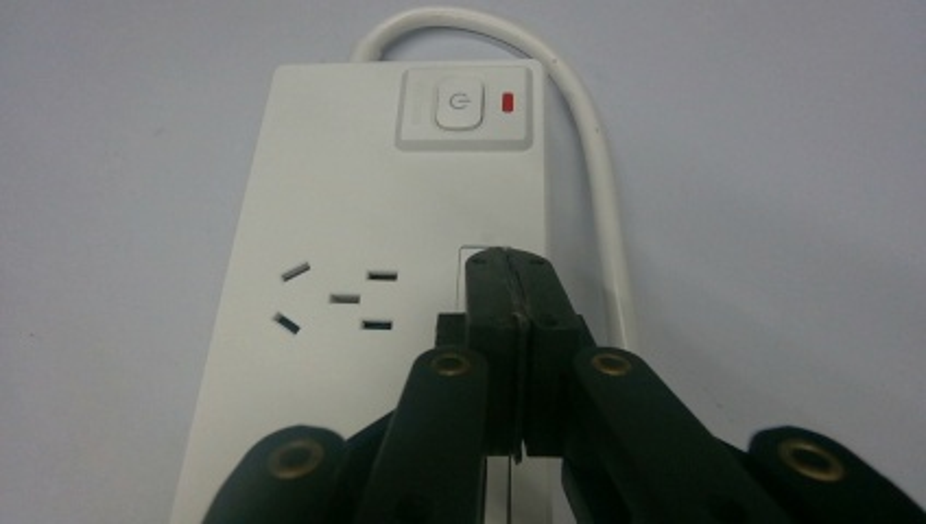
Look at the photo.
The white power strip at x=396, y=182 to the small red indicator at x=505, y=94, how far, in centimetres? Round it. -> 4 cm
